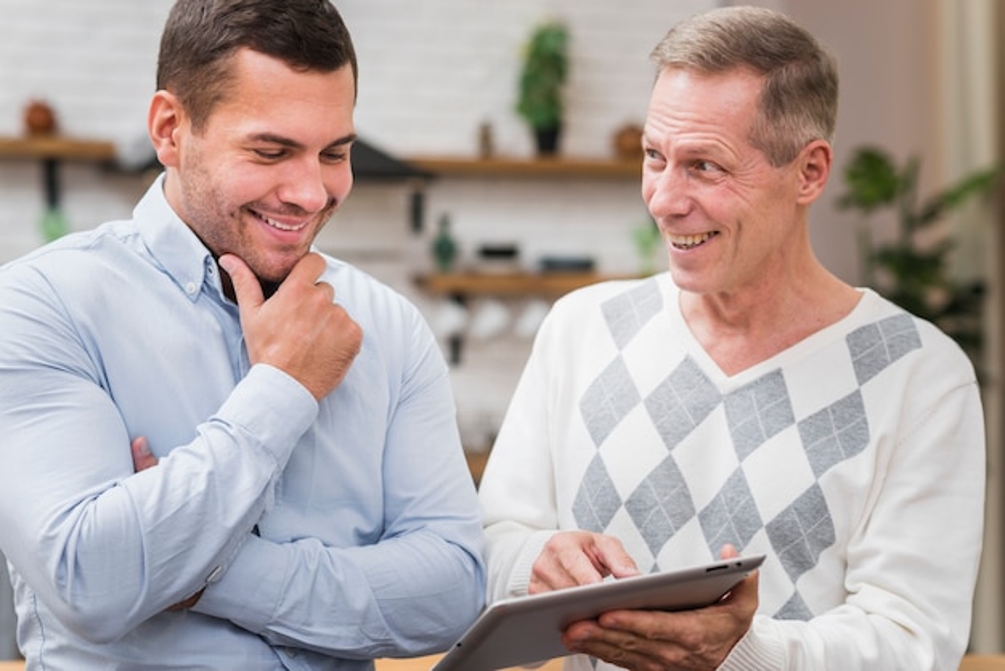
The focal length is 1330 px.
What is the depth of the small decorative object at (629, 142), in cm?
534.8
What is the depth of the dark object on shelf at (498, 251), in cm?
520.7
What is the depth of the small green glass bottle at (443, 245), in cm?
518.8
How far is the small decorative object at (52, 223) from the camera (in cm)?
478.5
